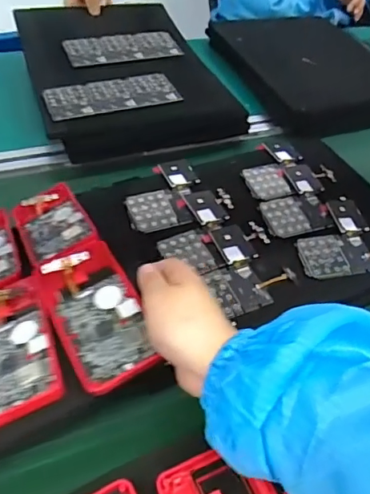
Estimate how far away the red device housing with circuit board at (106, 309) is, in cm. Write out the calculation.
Edge pixels: (70, 253), (126, 382)
True span ≈ 10.8 cm
Span in pixels = √((126 − 70)² + (382 − 253)²) = 141 px
Focal length ≈ 490 px
Depth = focal length × true span / span in pixels = 490 × 10.8 / 141 = 37.5 cm
